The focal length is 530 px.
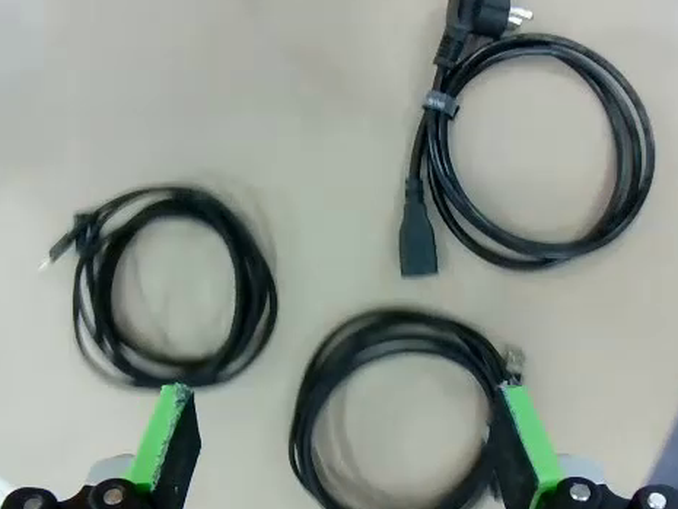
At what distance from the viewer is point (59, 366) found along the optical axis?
36.7 centimetres

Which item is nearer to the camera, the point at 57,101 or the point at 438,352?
the point at 438,352

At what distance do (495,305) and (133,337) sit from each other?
0.828 ft

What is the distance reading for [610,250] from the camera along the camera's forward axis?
0.32m

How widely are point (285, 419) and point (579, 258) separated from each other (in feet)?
0.74

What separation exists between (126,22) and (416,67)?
0.22 meters

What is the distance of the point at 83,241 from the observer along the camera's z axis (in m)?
0.35

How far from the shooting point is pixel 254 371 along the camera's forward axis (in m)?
0.35

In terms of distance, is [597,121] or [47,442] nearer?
[597,121]

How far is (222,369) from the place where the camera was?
342mm

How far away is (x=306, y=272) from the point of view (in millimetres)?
342

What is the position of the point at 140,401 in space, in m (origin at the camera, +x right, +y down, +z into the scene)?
(-0.146, 0.108, 0.359)

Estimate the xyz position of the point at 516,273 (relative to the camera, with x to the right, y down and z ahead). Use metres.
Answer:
(0.115, 0.012, 0.327)

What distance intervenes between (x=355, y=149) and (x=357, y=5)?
10.2 centimetres

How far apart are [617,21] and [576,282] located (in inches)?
7.40

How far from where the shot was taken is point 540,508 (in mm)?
93

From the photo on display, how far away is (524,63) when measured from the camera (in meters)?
0.32

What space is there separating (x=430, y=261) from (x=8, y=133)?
1.142 ft

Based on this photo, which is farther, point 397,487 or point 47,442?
point 47,442

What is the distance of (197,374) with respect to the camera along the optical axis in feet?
1.12

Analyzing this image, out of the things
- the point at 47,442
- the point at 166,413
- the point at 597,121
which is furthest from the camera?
the point at 47,442

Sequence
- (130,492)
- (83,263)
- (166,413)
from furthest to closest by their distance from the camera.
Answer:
1. (83,263)
2. (166,413)
3. (130,492)

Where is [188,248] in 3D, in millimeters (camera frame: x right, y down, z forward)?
(-103, -4, 351)
